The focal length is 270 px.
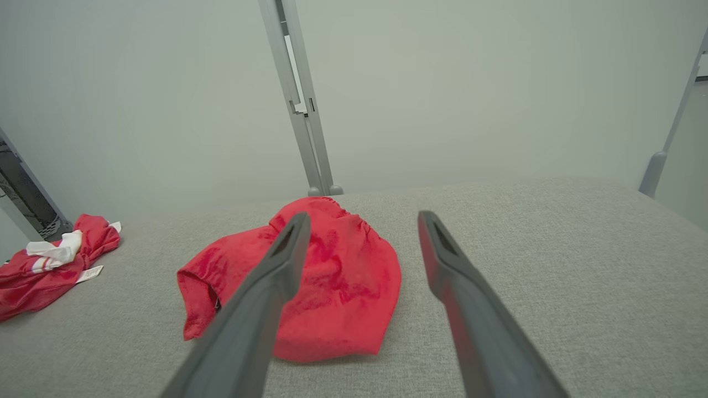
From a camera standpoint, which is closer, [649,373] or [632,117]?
[649,373]

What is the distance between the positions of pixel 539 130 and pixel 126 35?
1096 mm

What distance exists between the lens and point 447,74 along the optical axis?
662 mm

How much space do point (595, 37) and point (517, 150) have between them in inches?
11.68

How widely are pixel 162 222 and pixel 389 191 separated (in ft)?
1.444

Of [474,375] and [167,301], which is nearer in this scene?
[474,375]

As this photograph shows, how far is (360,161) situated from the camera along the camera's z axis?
79.4cm

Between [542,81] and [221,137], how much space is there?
0.862 metres

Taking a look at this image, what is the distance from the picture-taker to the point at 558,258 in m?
0.291

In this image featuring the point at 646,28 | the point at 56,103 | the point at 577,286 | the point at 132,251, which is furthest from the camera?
the point at 56,103

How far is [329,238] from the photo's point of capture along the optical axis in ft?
0.886

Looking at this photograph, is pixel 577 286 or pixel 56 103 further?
pixel 56 103

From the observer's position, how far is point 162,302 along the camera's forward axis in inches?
12.73

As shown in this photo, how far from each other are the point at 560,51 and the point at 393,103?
0.401m

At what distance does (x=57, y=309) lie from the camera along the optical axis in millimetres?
345

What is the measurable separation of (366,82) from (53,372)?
72.6 centimetres

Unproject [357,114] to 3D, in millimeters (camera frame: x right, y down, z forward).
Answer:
(11, -224, 730)

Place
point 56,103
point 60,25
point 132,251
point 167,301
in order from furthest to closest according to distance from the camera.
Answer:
point 56,103, point 60,25, point 132,251, point 167,301

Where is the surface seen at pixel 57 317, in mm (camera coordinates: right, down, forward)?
(-384, 154, 333)

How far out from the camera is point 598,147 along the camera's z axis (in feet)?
2.359

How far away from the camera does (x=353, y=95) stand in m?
0.706

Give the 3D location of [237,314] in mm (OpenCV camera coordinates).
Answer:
(-28, 28, 65)

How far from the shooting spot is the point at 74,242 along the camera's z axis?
44.3 cm
